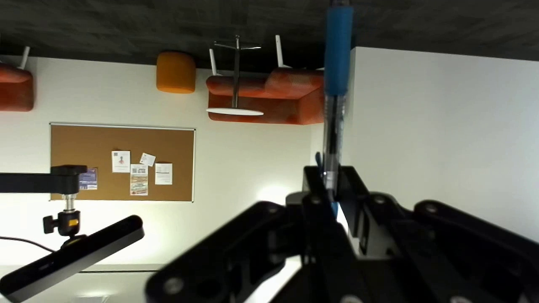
Suppose someone pokes the pinboard seen at (x=97, y=145) so it slides left in the picture; does it go toward the centre or away from the centre of the frame?

Away from the centre.

Which direction of camera yaw, left or right, would bring the pinboard seen at (x=97, y=145) closer to the middle of the image?

Left.

